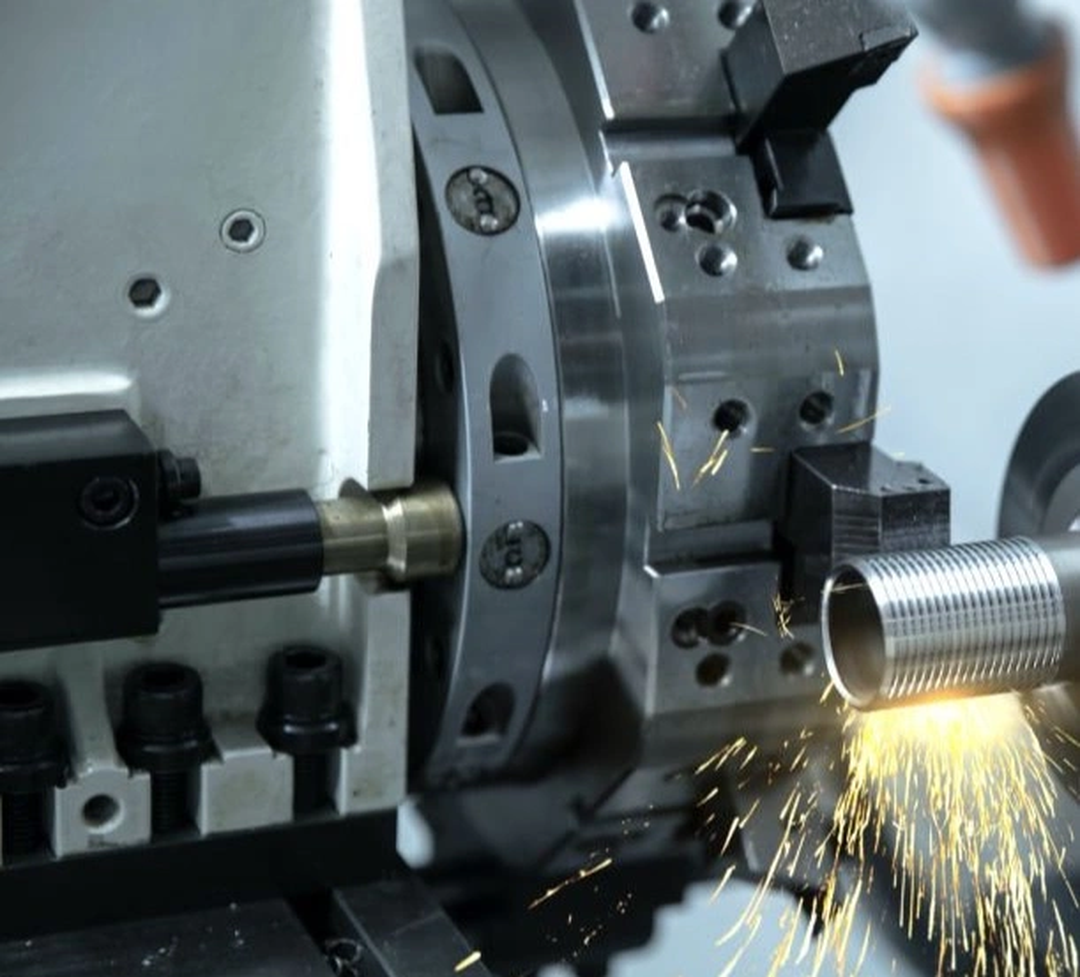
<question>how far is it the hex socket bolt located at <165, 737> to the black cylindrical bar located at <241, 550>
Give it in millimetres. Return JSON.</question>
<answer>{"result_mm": 70}</answer>
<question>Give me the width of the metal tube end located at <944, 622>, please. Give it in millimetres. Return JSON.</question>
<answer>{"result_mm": 43}</answer>
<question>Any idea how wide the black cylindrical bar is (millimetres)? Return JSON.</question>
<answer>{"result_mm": 32}</answer>
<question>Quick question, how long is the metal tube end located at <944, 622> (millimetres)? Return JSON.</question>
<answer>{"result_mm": 73}</answer>
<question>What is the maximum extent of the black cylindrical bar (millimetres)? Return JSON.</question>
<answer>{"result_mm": 51}</answer>
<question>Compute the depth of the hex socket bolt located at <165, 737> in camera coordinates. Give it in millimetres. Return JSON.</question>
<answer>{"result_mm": 1031}</answer>
